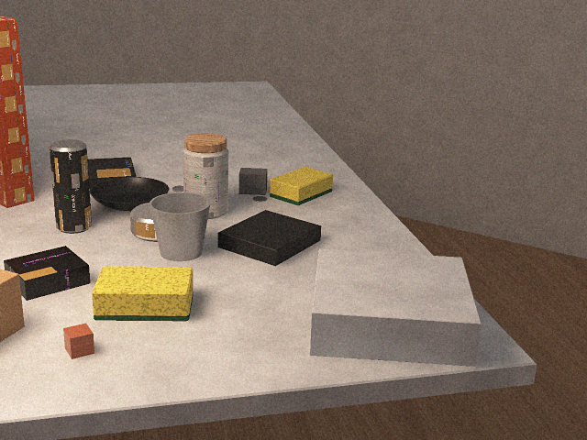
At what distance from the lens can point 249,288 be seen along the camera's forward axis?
1051 mm

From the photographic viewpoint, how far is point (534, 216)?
126.75 inches

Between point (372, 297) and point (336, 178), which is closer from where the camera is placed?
point (372, 297)

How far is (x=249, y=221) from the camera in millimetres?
1202

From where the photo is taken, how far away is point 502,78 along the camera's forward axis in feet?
10.21

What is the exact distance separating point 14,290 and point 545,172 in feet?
8.54

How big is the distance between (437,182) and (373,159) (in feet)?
1.01

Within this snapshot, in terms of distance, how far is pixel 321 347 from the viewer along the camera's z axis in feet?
2.94

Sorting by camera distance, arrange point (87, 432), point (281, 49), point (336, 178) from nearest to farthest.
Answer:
point (87, 432) → point (336, 178) → point (281, 49)

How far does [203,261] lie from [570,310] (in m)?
1.98

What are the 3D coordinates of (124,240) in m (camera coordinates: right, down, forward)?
(-0.251, 0.031, 1.183)

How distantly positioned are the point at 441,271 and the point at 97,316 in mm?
423

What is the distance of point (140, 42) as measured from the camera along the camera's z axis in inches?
156.29

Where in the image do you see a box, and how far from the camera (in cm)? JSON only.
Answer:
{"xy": [393, 308], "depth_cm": 89.5}

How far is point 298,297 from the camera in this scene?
103.2cm

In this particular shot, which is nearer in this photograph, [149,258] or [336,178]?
[149,258]

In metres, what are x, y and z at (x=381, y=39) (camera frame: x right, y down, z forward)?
(0.365, -0.751, 3.318)

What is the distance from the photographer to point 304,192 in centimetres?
134.4
